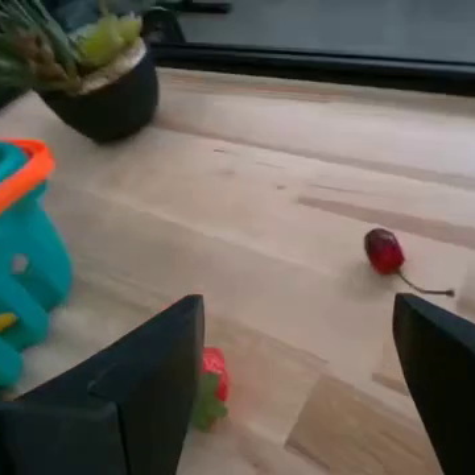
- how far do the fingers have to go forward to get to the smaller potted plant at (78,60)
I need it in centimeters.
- It's 27.7 centimeters.
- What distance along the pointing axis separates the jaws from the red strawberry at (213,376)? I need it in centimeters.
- The red strawberry at (213,376) is 5.6 centimeters ahead.
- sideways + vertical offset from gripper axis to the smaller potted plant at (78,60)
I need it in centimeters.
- Go 16.2 centimeters to the left and 7.0 centimeters up.
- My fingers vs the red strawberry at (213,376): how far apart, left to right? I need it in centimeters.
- I'd say 3.3 centimeters to the left.
